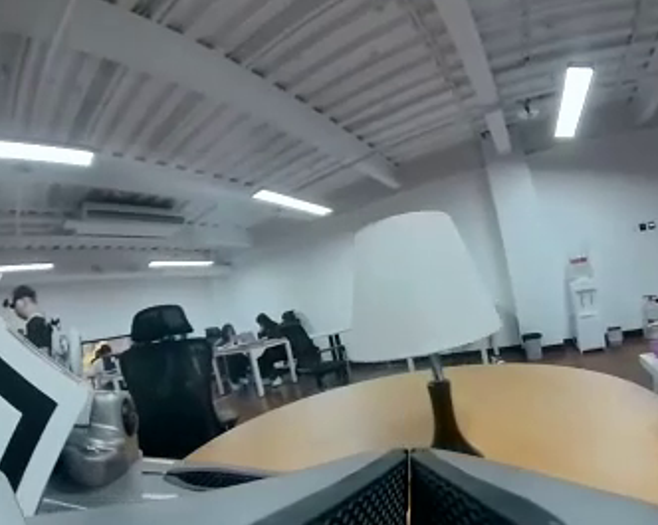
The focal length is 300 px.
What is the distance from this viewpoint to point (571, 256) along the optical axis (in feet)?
9.40

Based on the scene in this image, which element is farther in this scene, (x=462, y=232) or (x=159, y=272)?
(x=159, y=272)

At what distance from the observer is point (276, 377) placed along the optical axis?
4.82 meters

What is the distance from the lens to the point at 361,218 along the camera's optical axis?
15.335 ft

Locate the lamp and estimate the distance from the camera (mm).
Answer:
(423, 286), 322 mm

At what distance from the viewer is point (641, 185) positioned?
7.640 ft

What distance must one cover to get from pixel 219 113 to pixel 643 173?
4738mm

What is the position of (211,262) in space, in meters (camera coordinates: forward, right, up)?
(5.912, -2.300, 0.027)

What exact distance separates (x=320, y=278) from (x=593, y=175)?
431.1 centimetres

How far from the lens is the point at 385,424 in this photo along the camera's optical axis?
1.907 feet

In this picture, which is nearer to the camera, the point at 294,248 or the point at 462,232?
the point at 462,232

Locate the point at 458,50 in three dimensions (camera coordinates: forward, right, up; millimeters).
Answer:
(1762, 813, 1526)

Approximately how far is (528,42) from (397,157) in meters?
2.31

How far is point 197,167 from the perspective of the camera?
11.934 ft

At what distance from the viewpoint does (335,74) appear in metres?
2.46

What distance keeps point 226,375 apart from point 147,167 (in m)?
3.23

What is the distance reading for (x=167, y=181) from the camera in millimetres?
3496

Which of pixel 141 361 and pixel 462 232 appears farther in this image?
pixel 462 232
